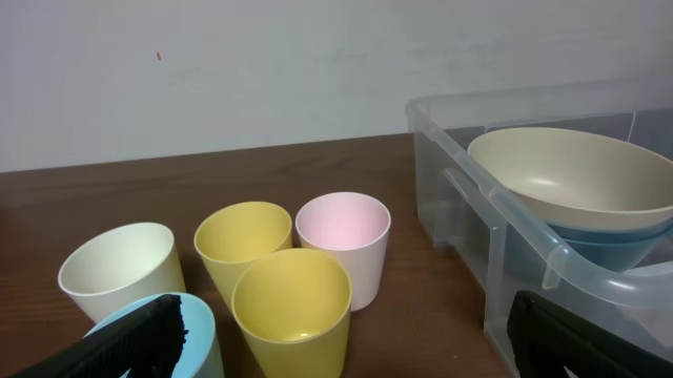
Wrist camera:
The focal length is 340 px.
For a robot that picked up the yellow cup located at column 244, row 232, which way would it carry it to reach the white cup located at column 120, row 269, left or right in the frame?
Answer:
left
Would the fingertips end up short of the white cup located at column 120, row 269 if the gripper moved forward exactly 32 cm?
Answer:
no
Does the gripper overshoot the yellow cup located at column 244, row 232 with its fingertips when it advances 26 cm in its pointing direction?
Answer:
yes
